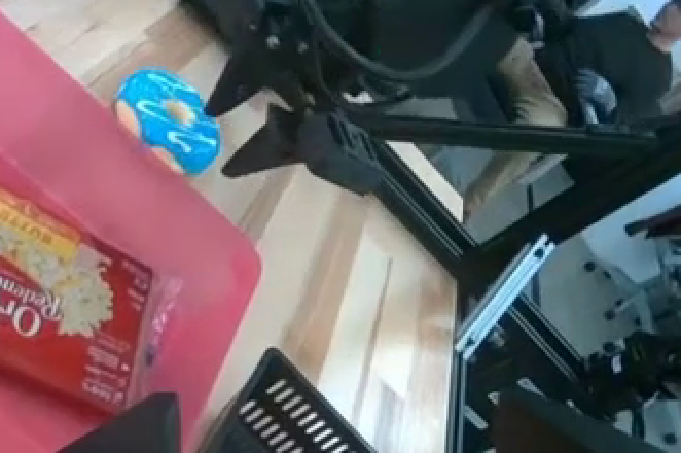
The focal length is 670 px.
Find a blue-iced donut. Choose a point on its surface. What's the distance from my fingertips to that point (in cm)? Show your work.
Where the fingertips would meet: at (348, 420), depth ≈ 11.0 cm
Blue-iced donut: at (155, 103), depth ≈ 46.5 cm
Ahead = object depth - fingertip depth = 46.5 - 11.0 = 35.5 cm
Right of the fingertips ≈ -10.1 cm
Down from the fingertips ≈ -15.8 cm
Total distance = √(ahead² + right² + down²) = √(35.5² + (-10.1)² + (-15.8)²) = 40.1 cm
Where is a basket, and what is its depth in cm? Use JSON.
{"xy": [284, 433], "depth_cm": 39.5}
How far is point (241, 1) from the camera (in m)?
0.344
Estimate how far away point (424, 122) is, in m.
0.651
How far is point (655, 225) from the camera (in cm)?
395.6
